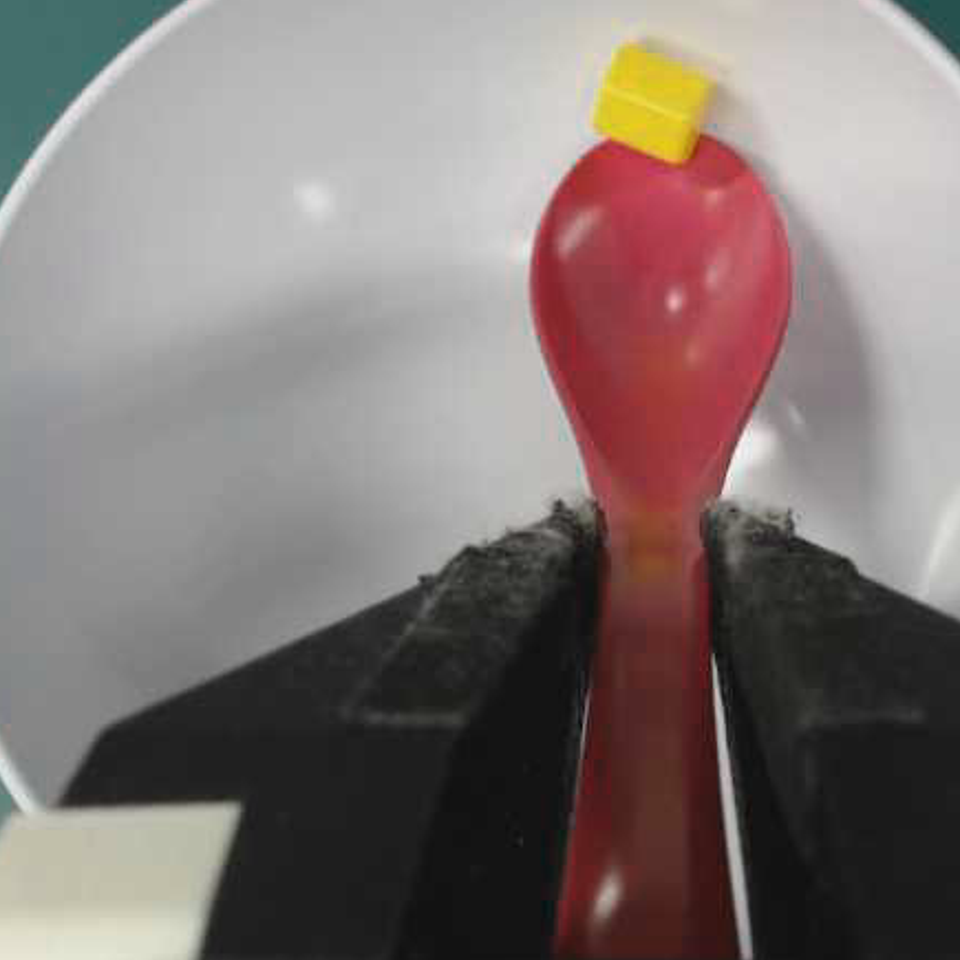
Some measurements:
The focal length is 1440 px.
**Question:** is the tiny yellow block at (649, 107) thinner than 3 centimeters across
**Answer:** Yes.

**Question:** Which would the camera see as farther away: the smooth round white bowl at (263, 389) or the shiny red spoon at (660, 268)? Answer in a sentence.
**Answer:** When the smooth round white bowl at (263, 389) and the shiny red spoon at (660, 268) are compared by camera distance, the farther is the smooth round white bowl.

